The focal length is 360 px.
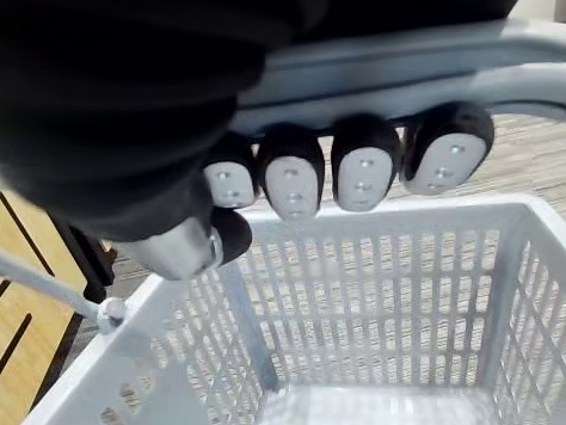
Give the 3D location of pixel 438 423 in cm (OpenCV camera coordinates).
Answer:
(14.4, 19.4, 32.4)

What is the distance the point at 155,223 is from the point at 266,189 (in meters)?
0.029

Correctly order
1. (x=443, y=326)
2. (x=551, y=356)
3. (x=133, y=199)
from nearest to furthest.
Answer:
(x=133, y=199) < (x=551, y=356) < (x=443, y=326)

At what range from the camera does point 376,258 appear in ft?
0.926

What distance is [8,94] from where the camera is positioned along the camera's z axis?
1.95 inches

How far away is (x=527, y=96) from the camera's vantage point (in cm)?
7.4

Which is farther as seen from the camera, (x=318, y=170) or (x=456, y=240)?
(x=456, y=240)

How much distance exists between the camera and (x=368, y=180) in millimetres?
89

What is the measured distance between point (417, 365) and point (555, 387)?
13.8 cm

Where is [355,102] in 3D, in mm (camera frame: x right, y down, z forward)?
(16, -25, 82)

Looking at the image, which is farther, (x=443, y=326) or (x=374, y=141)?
(x=443, y=326)

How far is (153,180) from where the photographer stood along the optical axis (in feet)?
0.215

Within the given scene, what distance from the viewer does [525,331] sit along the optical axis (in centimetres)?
24.1

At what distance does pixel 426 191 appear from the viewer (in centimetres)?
9.6

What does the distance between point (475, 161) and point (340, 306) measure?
0.841 ft

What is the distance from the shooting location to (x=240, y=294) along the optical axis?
312 millimetres

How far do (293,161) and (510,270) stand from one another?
0.795 feet

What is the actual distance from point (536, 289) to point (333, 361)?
0.661ft

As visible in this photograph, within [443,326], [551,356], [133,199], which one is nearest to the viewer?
[133,199]

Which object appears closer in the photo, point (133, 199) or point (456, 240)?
point (133, 199)

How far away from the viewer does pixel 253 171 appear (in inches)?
3.59

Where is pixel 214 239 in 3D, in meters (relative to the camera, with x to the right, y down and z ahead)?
(-0.019, 0.008, 0.103)

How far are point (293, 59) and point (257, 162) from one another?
2.6cm
